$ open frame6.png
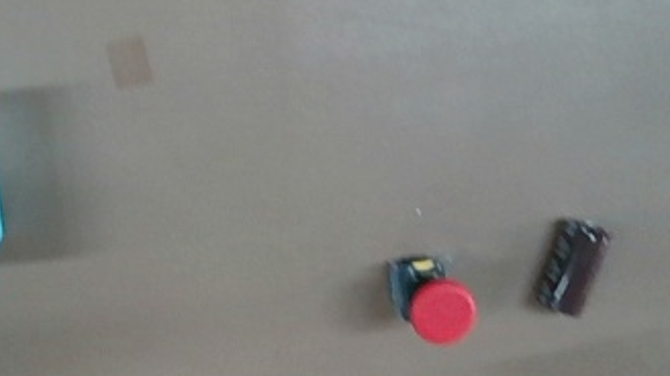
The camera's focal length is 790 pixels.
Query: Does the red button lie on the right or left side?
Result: right
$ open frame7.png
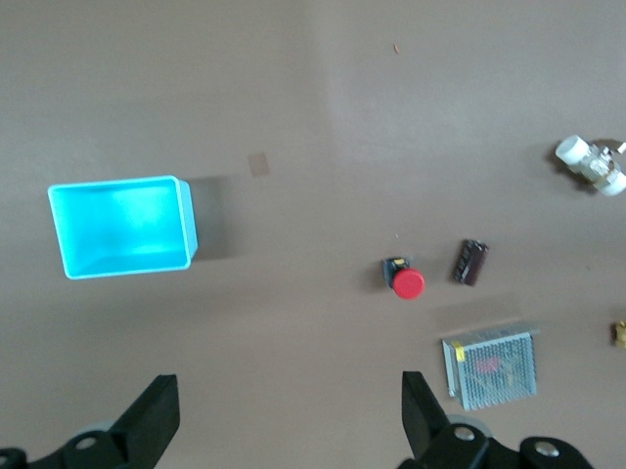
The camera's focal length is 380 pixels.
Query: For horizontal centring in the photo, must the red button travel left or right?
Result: left
